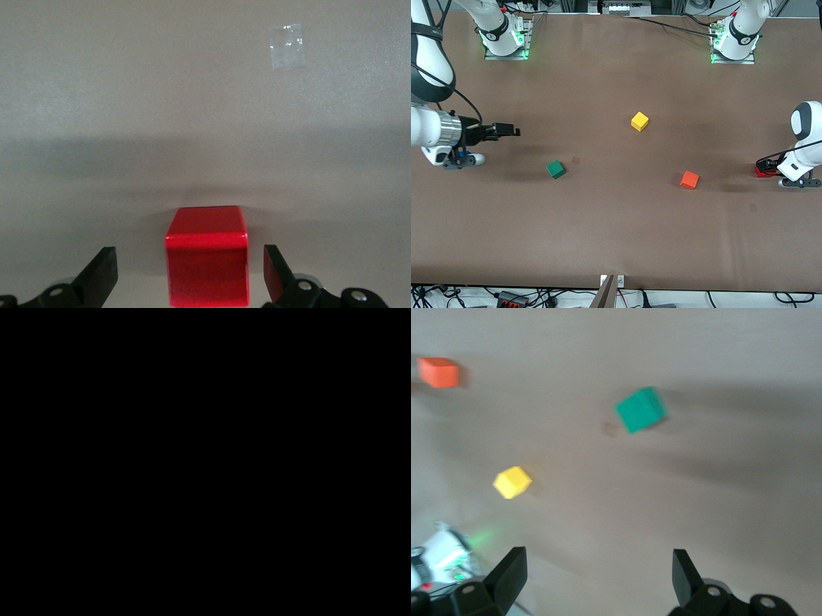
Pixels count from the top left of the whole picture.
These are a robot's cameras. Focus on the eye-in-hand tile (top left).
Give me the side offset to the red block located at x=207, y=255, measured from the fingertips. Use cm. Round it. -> Right by 1 cm
